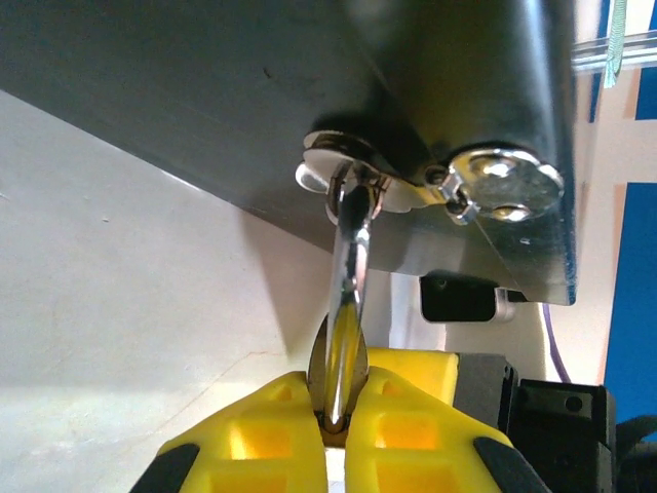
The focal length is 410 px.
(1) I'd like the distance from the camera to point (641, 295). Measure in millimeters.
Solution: 582 mm or so.
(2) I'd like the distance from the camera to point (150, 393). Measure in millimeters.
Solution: 100 mm or so.
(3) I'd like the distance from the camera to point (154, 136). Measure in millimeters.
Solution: 73 mm or so.
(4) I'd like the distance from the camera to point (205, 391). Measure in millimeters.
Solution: 115 mm or so.
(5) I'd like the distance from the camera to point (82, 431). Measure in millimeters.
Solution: 87 mm or so.
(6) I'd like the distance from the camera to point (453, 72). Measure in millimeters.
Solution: 35 mm or so.
